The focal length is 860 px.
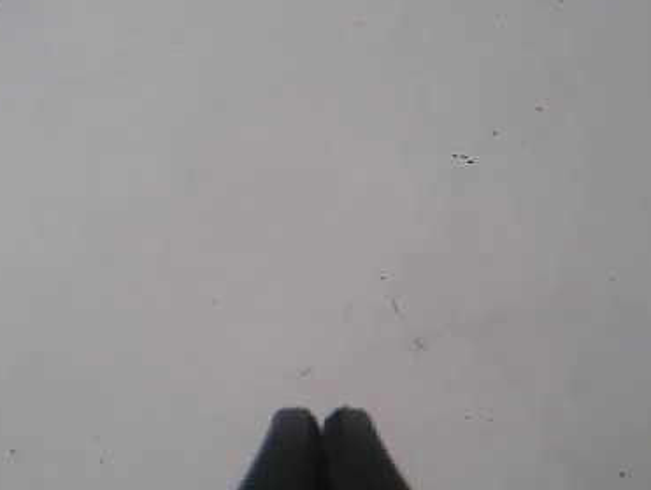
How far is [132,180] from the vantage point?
1.160 ft

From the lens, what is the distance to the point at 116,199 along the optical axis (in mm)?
348

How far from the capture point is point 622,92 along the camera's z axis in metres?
0.333

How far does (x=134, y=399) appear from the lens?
0.283 m

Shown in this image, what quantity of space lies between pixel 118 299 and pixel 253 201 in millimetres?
63

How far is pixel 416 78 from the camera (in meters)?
0.360

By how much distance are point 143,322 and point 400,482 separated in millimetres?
220

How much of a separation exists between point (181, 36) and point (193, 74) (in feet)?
0.113

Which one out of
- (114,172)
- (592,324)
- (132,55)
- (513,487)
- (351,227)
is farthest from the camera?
(132,55)

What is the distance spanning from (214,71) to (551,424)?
0.223 m

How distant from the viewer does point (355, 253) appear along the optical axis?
30.5 centimetres

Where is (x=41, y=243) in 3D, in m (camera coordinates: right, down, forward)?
(-0.113, -0.001, 0.340)

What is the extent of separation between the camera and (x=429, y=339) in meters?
0.276

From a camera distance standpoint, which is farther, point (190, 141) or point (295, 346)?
point (190, 141)

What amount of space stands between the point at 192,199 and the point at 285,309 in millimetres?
71

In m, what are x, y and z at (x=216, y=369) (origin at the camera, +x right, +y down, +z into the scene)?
(-0.036, 0.041, 0.284)

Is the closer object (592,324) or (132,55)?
(592,324)

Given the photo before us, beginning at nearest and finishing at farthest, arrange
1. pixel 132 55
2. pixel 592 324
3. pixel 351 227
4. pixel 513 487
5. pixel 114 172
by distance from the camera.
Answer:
pixel 513 487 → pixel 592 324 → pixel 351 227 → pixel 114 172 → pixel 132 55

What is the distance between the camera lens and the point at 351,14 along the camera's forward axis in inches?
15.64

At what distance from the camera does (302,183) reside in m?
0.333

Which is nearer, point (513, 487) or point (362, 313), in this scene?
point (513, 487)

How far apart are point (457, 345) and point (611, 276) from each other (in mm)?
55

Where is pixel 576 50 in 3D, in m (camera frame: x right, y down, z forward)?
(0.102, -0.079, 0.354)
